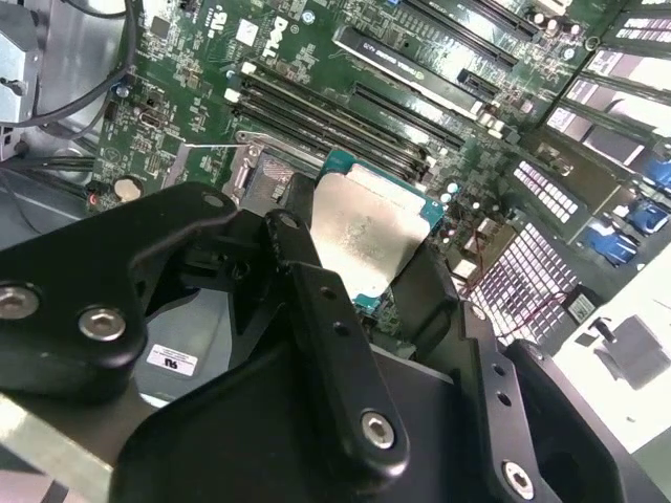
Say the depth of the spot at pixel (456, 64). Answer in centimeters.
About 28.2 centimeters.
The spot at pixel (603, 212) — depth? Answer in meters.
The depth is 0.217 meters.
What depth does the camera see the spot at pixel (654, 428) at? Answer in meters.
Estimated at 0.496 meters.
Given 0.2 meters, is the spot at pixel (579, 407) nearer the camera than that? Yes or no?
yes
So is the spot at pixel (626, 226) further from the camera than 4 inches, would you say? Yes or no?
yes
